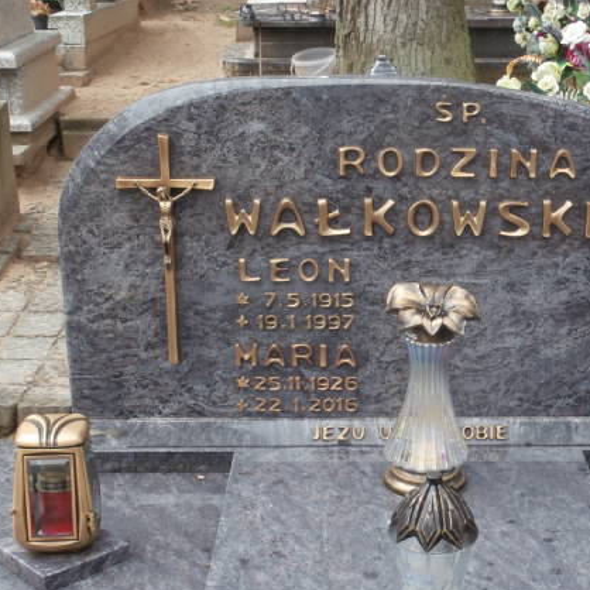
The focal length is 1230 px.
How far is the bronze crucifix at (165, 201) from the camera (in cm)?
173.4
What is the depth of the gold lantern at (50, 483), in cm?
151.4
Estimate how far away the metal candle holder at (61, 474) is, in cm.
151.4
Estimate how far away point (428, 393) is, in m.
1.63
